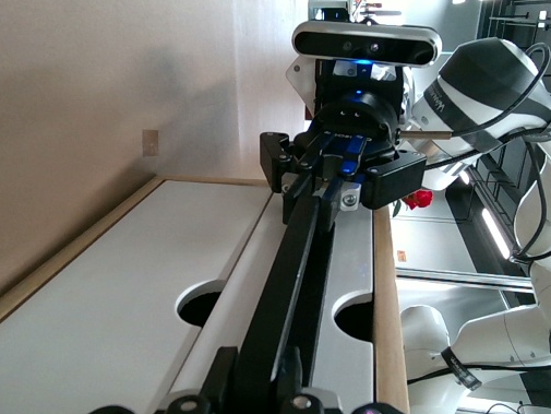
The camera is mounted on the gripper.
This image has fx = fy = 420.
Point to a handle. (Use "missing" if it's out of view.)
<297, 261>
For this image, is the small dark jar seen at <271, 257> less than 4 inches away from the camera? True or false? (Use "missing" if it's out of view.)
missing
